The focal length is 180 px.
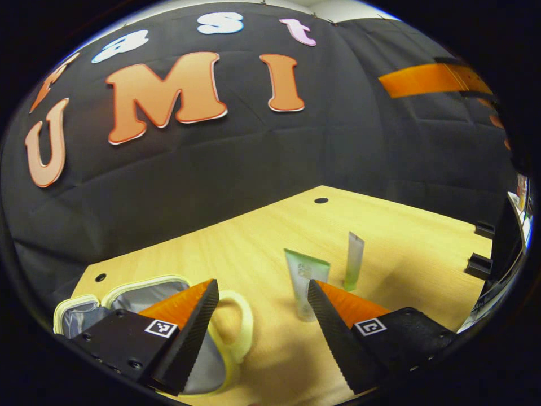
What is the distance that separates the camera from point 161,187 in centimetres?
49.2

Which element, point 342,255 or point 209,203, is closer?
point 342,255

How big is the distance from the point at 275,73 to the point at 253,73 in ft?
0.292

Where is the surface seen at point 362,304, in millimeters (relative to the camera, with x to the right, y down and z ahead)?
(61, 74, 89)

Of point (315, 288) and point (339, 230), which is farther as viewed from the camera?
point (339, 230)

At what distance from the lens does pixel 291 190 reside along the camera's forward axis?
0.759 meters

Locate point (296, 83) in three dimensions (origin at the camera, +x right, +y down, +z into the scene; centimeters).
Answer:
(11.2, -54.6, 57.6)

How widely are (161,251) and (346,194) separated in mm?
732

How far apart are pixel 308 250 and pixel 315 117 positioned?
621 millimetres

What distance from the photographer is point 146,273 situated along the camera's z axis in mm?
387

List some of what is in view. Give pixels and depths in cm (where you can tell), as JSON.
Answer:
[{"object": "thinner tube", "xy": [353, 262], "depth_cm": 23.9}, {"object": "wider green-topped tube", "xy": [305, 290]}, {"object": "suitcase", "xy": [149, 296], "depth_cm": 25.2}, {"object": "table", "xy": [409, 254], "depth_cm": 29.6}]

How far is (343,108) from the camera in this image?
0.699m

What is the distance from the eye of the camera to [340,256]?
1.184 feet

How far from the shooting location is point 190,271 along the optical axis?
1.283 feet

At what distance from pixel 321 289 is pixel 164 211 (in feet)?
1.853

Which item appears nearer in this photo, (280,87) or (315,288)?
(315,288)

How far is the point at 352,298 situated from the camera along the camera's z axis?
99 mm

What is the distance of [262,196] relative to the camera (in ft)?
2.274
